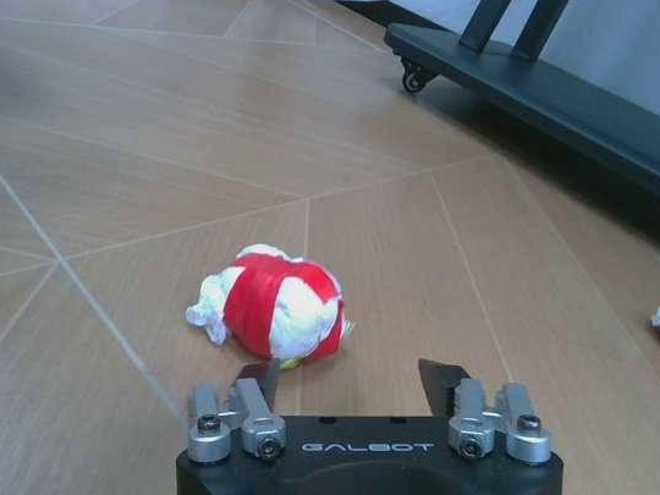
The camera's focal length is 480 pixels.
1. Report the point-to-point distance between the surface at (267, 460) and the surface at (116, 154). Use centimeters.
Approximately 31.9 cm.
2. Which one is closer up, the surface at (282, 325) or the surface at (116, 154)?
The surface at (282, 325).
3. Please verify whether the lens is less than 30 cm from the surface at (267, 460).
Yes.
